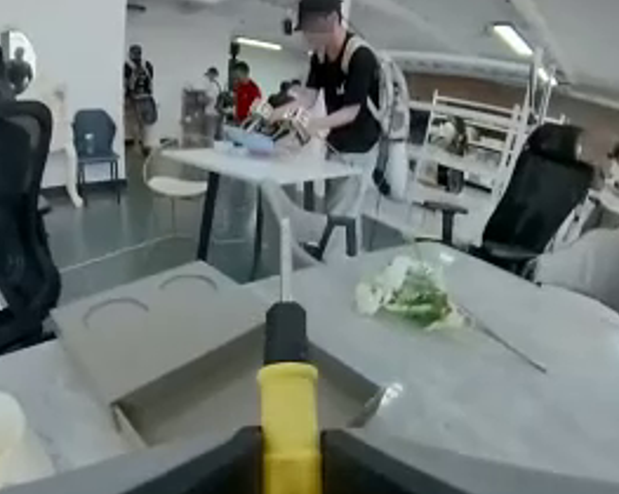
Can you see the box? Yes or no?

Yes.

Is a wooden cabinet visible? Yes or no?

No.

